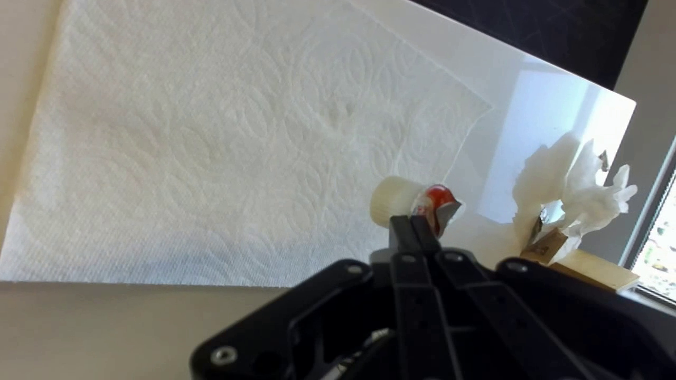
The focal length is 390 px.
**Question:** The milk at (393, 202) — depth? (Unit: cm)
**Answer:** About 18.0 cm.

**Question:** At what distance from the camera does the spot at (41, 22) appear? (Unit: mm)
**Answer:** About 145 mm.

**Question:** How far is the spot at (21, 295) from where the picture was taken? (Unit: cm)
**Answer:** About 17.5 cm.

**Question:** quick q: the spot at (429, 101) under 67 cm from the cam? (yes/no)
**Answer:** Yes.

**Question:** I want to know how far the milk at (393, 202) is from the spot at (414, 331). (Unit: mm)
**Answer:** About 97 mm.

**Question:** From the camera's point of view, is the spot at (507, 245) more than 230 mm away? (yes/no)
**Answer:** Yes.

